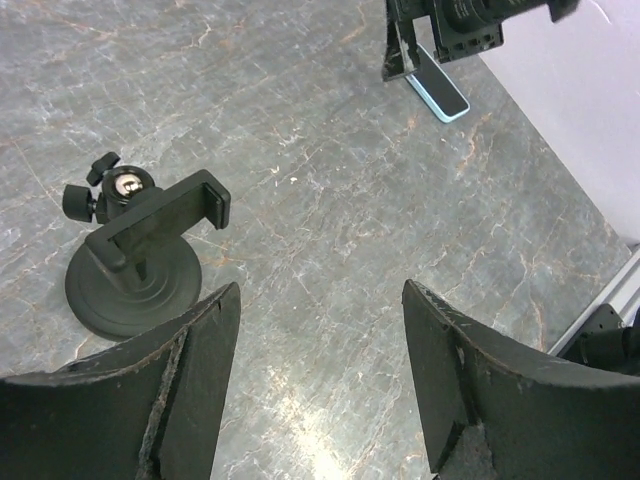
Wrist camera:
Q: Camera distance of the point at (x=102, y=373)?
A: About 6.7 cm.
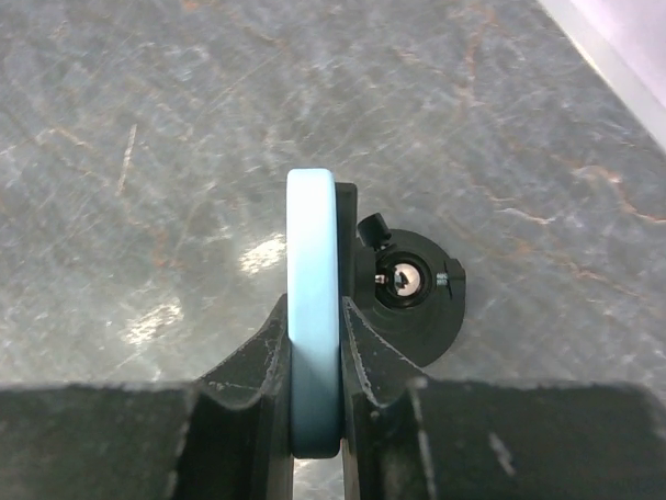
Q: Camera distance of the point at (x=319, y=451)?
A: About 9.7 cm.
